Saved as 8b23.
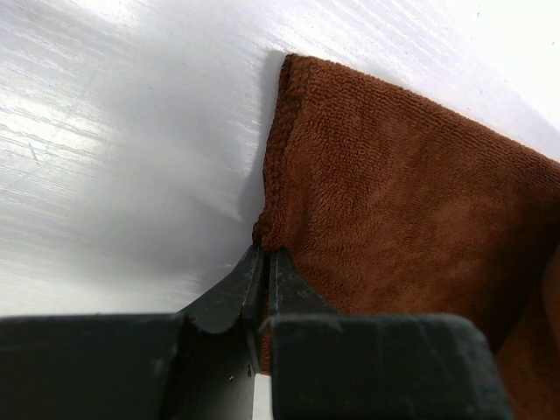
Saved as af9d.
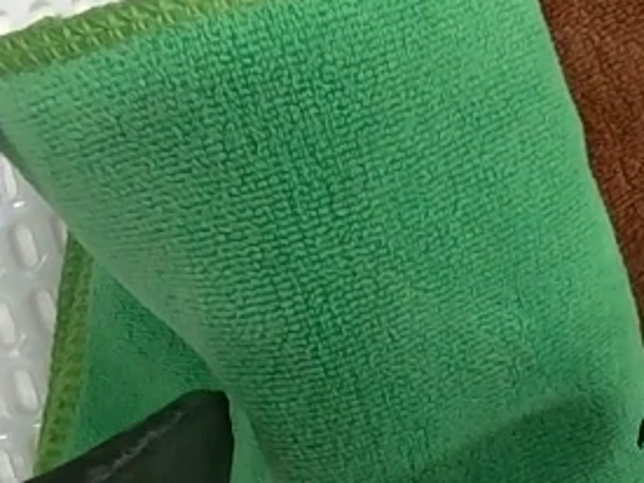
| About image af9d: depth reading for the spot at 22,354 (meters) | 0.22 |
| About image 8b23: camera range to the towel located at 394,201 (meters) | 0.15 |
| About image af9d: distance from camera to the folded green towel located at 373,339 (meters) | 0.13 |
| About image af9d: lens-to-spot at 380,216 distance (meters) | 0.13 |
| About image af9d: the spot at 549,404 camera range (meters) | 0.14 |
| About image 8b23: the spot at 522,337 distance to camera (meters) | 0.21 |
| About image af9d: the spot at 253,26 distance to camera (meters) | 0.13 |
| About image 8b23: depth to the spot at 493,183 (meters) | 0.16 |
